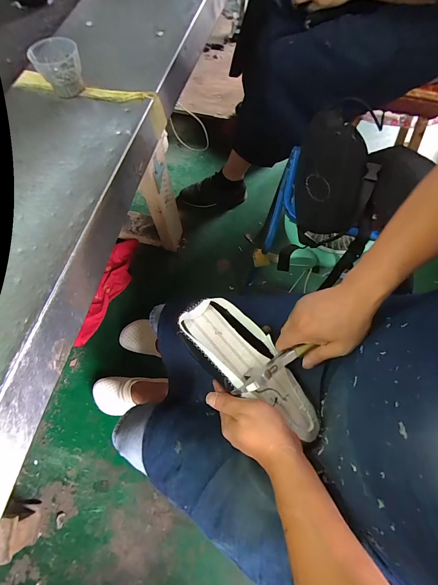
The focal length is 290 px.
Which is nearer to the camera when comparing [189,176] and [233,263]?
[233,263]

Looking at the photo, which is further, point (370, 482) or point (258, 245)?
point (258, 245)

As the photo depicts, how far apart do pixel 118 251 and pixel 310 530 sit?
0.995 meters

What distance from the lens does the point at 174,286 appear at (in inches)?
43.56

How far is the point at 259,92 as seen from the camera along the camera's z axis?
868 millimetres

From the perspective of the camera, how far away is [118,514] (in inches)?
32.46

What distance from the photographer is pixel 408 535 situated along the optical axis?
0.772 feet

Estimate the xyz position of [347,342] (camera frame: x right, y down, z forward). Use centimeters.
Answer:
(15.0, 5.8, 33.7)

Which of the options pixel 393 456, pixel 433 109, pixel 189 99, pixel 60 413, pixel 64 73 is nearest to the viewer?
pixel 393 456

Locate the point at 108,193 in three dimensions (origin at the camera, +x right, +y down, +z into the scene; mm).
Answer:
(-138, -123, 358)

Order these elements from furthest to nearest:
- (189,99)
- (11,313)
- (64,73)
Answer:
(189,99)
(64,73)
(11,313)

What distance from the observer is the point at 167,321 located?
514 mm

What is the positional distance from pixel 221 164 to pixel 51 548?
1.457m

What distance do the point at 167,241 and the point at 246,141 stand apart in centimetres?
44.4

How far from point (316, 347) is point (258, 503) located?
0.660 ft

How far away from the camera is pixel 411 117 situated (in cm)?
85.3

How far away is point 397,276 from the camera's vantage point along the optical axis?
0.322 metres

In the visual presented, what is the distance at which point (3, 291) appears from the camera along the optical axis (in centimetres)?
32.3

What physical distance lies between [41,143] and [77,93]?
10.2cm

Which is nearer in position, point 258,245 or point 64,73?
point 64,73

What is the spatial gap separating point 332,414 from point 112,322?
85.3cm

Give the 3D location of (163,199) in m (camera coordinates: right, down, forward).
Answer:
(-0.161, -0.272, 0.844)

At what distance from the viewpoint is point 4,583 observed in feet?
2.586
